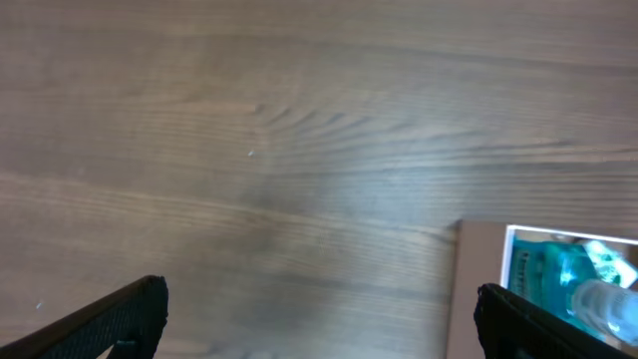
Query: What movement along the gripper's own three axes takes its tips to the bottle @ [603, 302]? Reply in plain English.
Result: About 17.2 centimeters to the right, 7.9 centimeters down and 7.1 centimeters forward.
